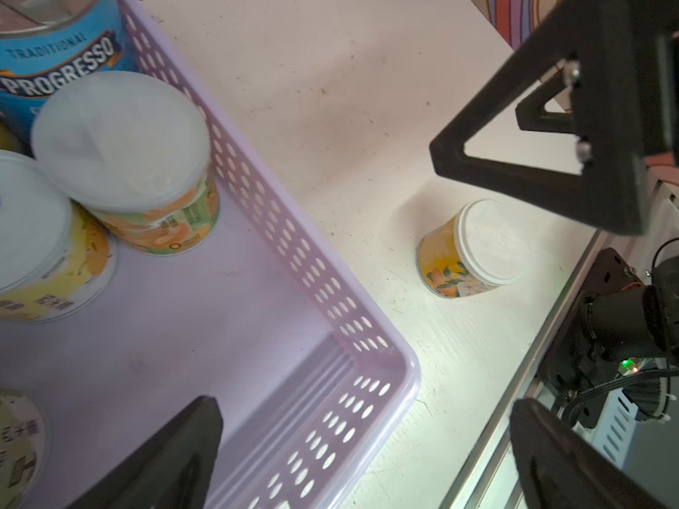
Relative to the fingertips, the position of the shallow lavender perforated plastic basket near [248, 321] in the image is higher.
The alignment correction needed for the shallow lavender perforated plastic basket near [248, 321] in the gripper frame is 8.5 centimeters left and 6.4 centimeters down.
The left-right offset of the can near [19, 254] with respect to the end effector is 16.6 centimeters left.
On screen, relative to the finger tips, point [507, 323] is higher.
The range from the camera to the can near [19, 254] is 14.7 centimeters.
